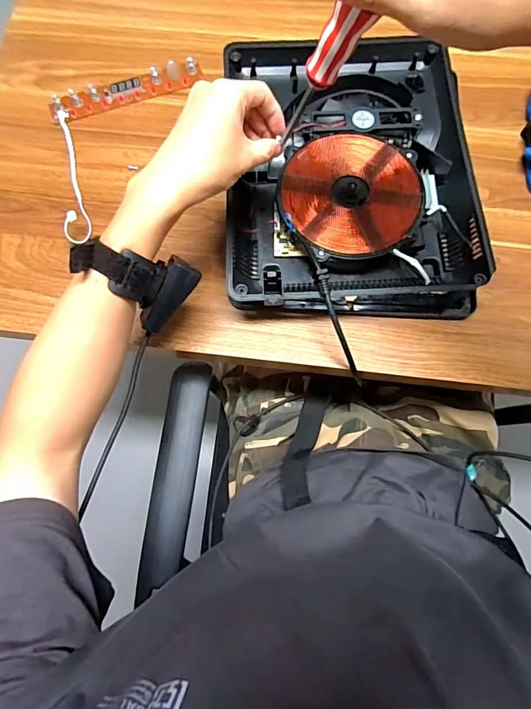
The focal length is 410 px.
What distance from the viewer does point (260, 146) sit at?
36.3 cm

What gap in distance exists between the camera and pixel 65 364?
1.037 ft

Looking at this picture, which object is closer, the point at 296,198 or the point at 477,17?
the point at 477,17

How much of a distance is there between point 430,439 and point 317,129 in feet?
1.377

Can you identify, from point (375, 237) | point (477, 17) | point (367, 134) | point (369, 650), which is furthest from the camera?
point (367, 134)

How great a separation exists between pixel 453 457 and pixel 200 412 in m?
0.331

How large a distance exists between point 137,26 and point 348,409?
63.4 centimetres

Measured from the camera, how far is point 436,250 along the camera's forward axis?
471mm

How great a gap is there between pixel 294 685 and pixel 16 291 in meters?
0.476

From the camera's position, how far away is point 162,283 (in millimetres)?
365

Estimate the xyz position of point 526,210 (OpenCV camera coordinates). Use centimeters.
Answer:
(32.2, -17.8, 50.8)

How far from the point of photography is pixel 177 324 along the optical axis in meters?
0.473

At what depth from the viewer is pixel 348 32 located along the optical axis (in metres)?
0.275

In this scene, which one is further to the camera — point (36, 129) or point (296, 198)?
point (36, 129)

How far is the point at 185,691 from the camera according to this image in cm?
24.2

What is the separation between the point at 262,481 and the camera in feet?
1.805

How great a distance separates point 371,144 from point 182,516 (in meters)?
0.485

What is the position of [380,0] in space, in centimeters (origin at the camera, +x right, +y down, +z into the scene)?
(6.5, -19.9, 23.3)

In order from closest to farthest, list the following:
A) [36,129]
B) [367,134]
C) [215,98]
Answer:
1. [215,98]
2. [367,134]
3. [36,129]

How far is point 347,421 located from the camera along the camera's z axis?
568 mm

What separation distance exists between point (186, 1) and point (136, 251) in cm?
52.4

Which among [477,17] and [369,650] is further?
[369,650]

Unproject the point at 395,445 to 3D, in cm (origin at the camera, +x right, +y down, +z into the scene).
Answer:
(17.2, 12.0, 54.7)
